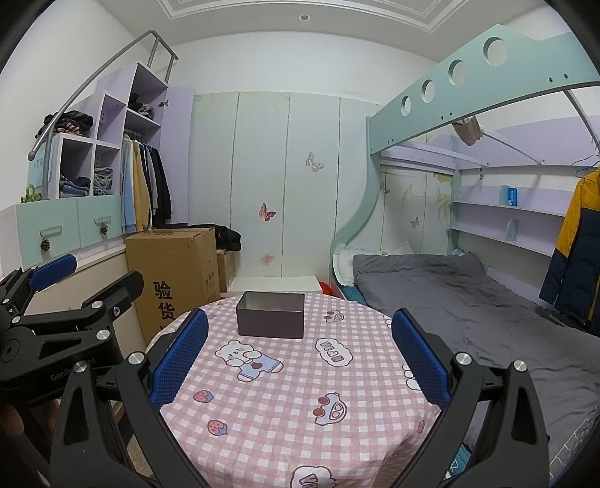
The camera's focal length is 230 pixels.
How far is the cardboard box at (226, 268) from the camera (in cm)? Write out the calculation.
Actual size ≈ 24.1 cm
Endpoints: (225, 253), (228, 290)
Size in the image = √((228 − 225)² + (290 − 253)²) = 37 px
Depth = focal length × actual size / size in the image = 230 × 24.1 / 37 = 149.8 cm
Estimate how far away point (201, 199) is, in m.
1.620
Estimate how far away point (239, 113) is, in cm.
152.0
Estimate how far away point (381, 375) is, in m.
0.337
